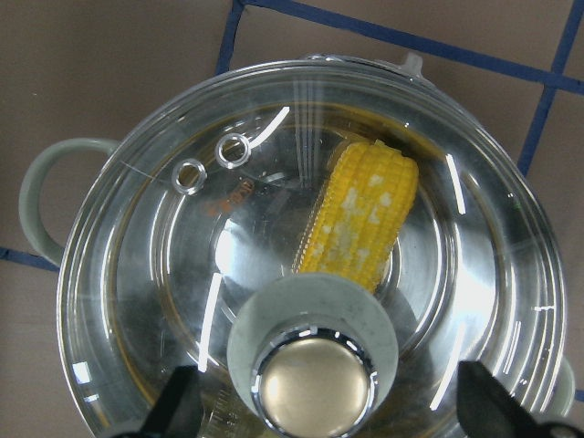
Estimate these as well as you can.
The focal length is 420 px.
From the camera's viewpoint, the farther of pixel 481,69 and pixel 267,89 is pixel 481,69.
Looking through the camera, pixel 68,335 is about 20.7 centimetres away.
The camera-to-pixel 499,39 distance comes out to 31.1 centimetres.
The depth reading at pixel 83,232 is 20.2 centimetres.
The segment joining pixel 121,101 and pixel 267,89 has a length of 17.7 centimetres.
